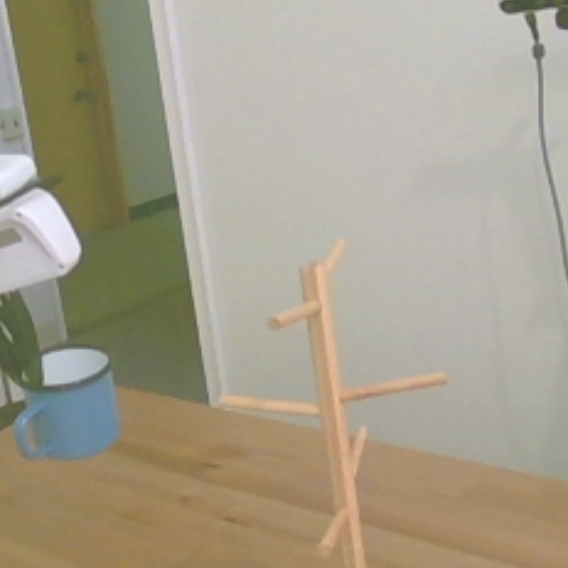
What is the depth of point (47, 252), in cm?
81.5
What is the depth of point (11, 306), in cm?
86.5
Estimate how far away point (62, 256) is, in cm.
82.1
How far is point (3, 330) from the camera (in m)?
0.876
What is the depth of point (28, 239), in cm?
81.8
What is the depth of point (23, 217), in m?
0.803
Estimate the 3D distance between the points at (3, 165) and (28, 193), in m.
0.032
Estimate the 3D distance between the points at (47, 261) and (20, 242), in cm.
2.8
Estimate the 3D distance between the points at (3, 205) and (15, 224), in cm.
2.3
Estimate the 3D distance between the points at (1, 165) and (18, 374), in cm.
19.6
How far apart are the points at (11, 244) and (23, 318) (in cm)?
8.7
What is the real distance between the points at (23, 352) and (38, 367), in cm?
2.8
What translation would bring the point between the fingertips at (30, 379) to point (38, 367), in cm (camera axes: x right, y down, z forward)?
0.8, -1.2, -0.4
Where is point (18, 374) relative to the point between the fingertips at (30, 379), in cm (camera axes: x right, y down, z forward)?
-0.9, -0.6, -1.1
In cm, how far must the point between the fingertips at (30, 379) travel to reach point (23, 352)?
3.8
